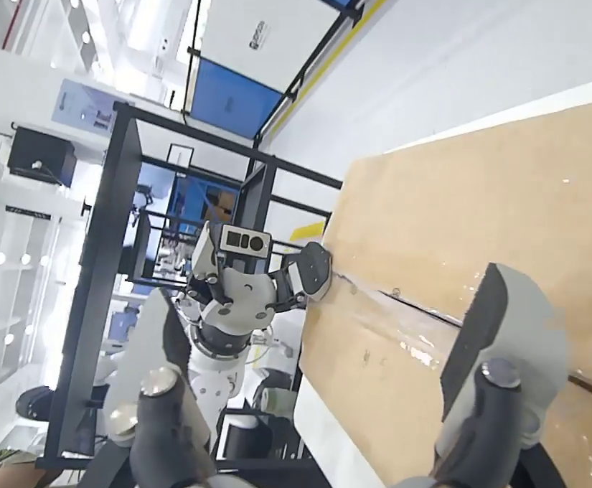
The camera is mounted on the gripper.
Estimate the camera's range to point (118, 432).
0.077 meters
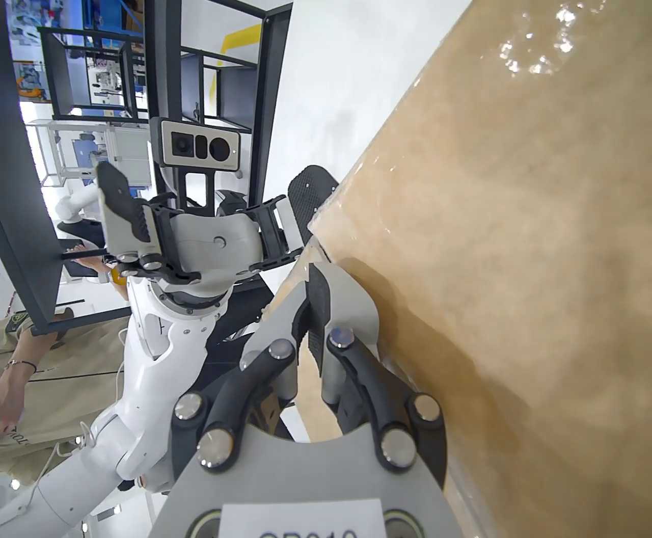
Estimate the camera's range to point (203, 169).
0.193 meters
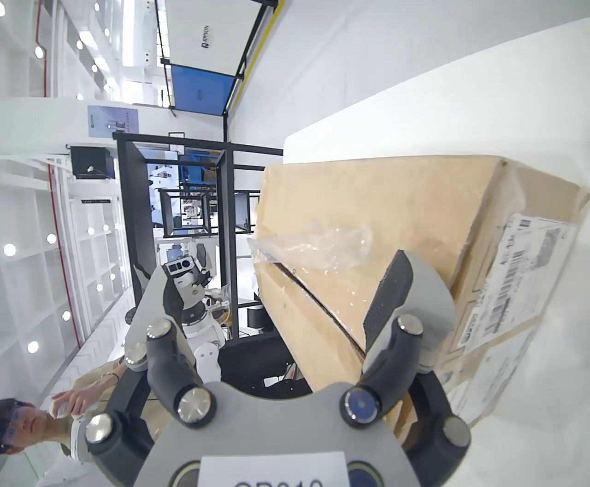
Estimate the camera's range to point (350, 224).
0.165 meters
